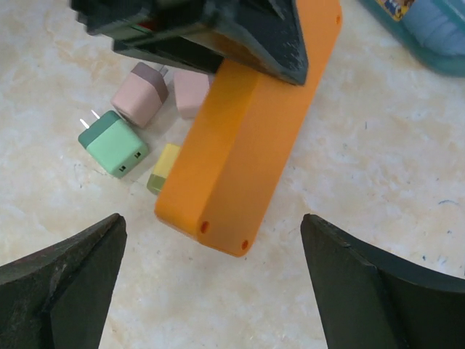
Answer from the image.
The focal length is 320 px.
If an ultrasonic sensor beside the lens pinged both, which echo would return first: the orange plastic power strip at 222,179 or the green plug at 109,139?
The orange plastic power strip
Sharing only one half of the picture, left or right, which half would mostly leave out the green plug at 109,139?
Right
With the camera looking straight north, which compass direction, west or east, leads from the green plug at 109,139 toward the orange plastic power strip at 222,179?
East
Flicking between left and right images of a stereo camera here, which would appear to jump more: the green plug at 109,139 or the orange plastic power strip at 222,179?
The orange plastic power strip
